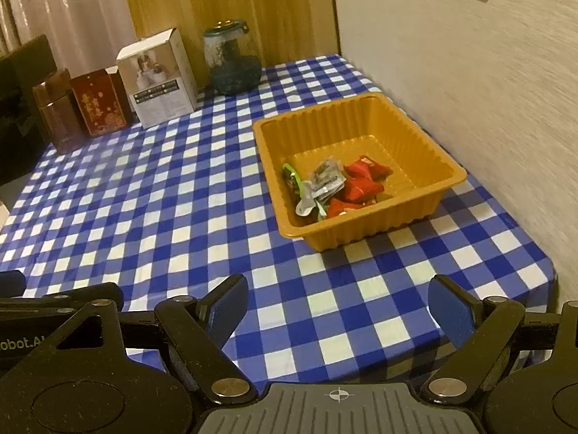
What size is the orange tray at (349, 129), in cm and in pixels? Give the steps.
Real size ≈ 21.2 cm
Edge pixels: (269, 190), (439, 146)
Size in pixels = √((439 - 269)² + (190 - 146)²) = 176 px
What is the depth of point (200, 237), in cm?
46.9
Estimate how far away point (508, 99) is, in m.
0.377
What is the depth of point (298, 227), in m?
0.402
